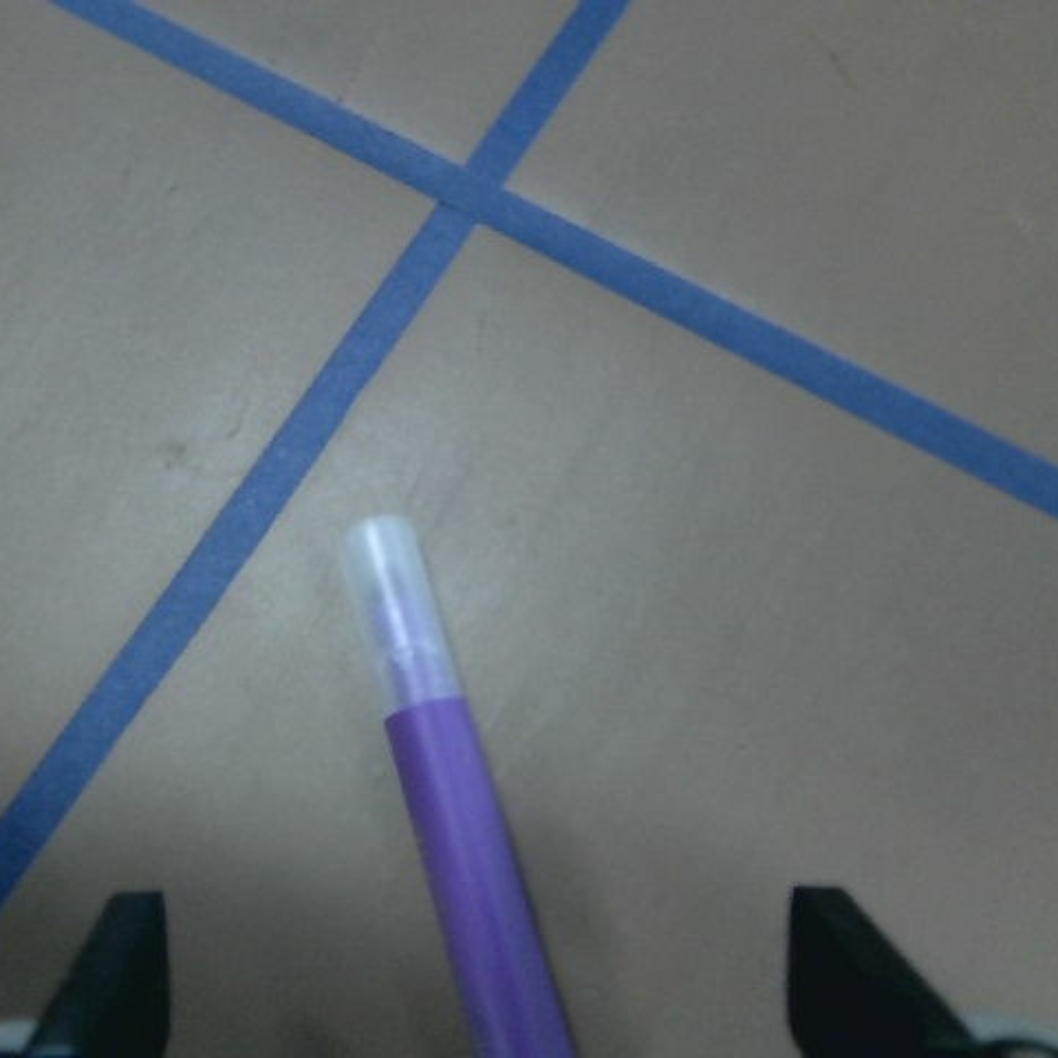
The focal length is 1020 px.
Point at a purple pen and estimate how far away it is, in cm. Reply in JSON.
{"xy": [474, 876], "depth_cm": 17.4}
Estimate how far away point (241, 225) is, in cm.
22.3
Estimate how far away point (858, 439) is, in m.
0.199
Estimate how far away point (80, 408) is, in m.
0.212
